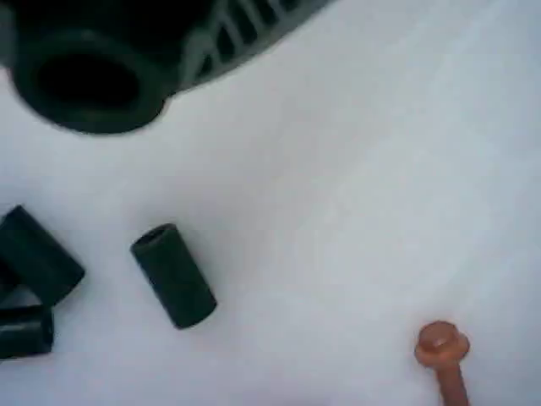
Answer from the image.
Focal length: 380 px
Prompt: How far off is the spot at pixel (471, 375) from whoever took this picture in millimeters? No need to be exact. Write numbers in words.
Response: two hundred seventy-three millimetres

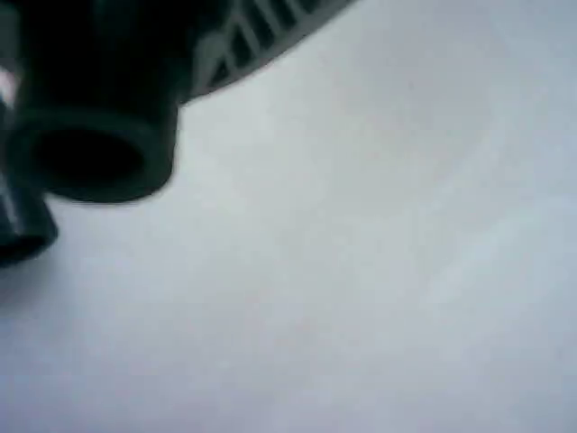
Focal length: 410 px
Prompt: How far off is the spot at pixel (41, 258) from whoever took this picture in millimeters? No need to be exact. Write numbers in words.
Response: two hundred eighteen millimetres

